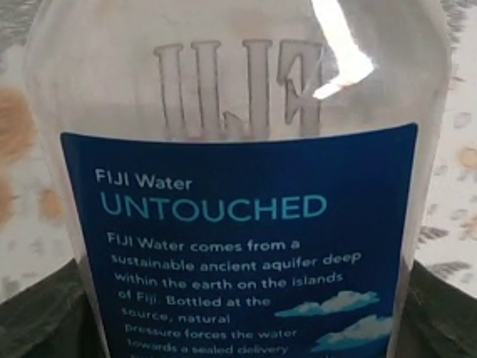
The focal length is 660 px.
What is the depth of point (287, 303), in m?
0.08
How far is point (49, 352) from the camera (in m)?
0.08
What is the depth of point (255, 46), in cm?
7.2
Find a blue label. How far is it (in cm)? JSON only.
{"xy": [246, 258], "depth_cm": 8.0}
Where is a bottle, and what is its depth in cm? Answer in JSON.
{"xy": [240, 51], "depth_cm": 7.2}
